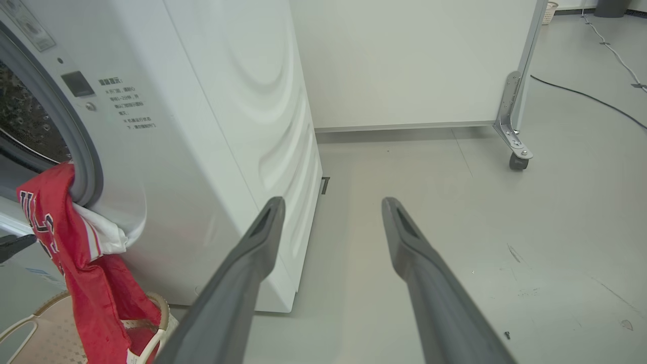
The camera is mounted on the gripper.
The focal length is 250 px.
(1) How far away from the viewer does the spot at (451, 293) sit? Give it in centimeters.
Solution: about 6.6 cm
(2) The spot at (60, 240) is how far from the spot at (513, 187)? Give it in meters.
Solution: about 0.989 m
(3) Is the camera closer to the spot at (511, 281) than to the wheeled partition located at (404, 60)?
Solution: yes
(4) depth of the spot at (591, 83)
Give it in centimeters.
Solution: about 109.7 cm
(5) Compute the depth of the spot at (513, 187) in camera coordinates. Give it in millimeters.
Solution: about 698 mm
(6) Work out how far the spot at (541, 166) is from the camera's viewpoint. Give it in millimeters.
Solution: about 743 mm
